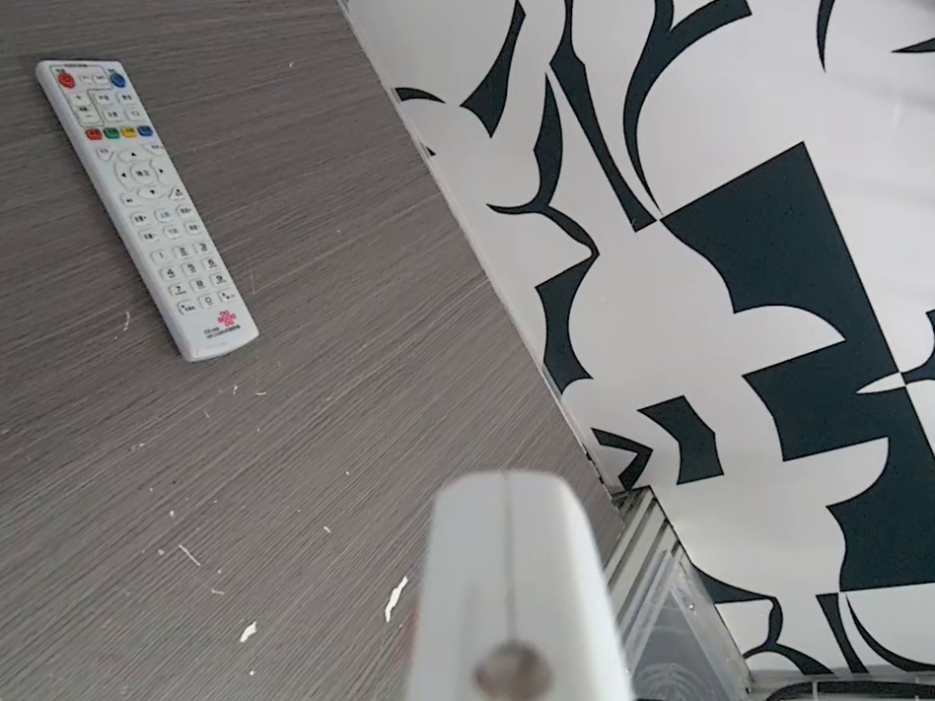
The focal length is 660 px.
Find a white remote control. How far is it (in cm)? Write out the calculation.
Pixel: (93, 91)
Edge pixels: (112, 219), (182, 183)
Apparent size = √((182 - 112)² + (219 - 183)²) = 79 px
Actual size ≈ 4.8 cm
Distance from the camera = focal length × actual size / apparent size = 660 × 4.8 / 79 = 40.1 cm
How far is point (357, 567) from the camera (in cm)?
47.4
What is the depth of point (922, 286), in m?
0.544
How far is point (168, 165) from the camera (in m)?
0.425
